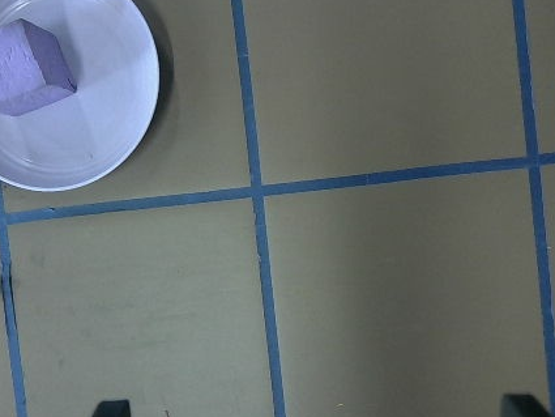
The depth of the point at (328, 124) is 53.3 cm.
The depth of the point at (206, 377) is 55.2 cm.
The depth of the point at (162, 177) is 54.5 cm.
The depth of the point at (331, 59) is 53.0 cm.
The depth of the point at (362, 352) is 54.1 cm.
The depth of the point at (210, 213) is 54.4 cm.
